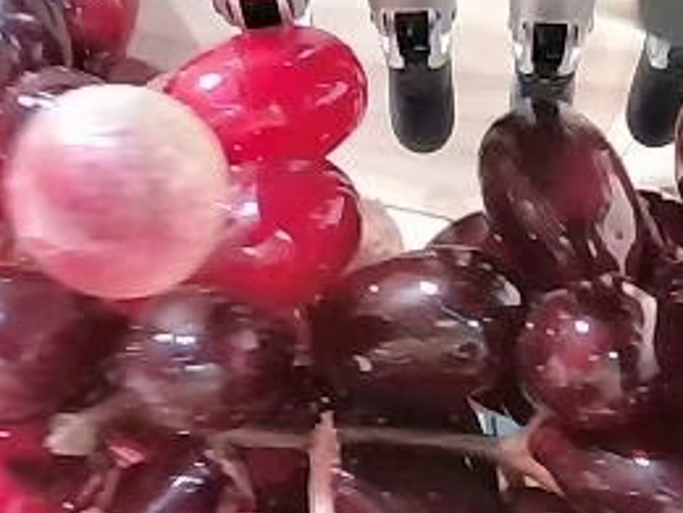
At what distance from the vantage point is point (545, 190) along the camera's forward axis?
130 millimetres

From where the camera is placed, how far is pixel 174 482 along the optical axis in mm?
122

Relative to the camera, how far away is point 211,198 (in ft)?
0.35

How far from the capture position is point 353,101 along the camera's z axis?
0.439 feet

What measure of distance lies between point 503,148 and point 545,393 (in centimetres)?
4.7

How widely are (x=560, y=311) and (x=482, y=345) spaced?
13mm

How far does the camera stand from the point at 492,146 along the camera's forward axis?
0.465ft

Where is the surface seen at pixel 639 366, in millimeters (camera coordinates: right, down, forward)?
(41, 15, 108)

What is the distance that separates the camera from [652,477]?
103 mm

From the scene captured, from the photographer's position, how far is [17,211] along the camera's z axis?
10.5 cm

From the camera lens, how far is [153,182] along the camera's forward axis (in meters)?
0.10

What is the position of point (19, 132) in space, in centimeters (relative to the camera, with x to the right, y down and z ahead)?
(-3.9, -1.5, 11.3)

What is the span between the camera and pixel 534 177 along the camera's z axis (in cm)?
13.1

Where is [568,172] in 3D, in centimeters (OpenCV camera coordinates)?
(3.7, -1.4, 13.1)
